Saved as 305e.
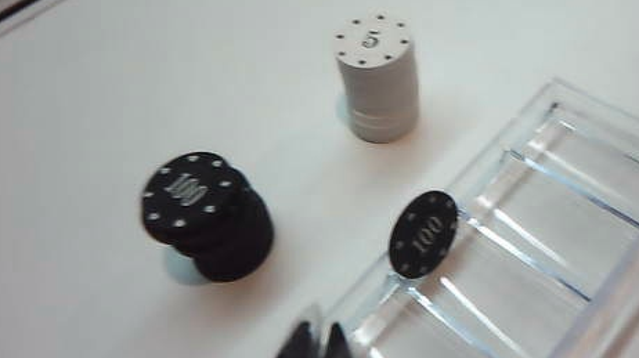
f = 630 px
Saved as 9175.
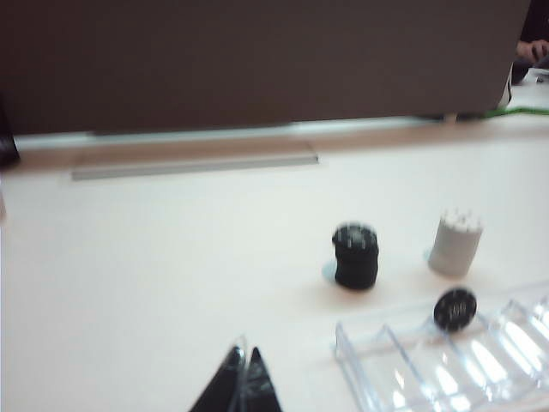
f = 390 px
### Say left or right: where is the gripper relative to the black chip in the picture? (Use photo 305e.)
left

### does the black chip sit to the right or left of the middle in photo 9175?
right

